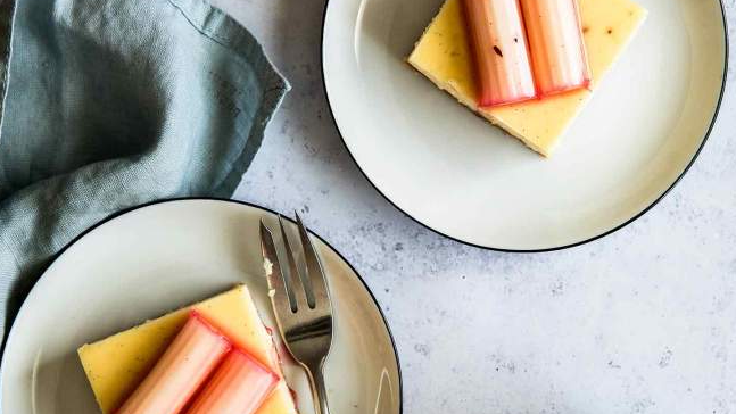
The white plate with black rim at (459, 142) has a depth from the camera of 568 millimeters.
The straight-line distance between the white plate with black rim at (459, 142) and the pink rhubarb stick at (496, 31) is 44 millimeters.
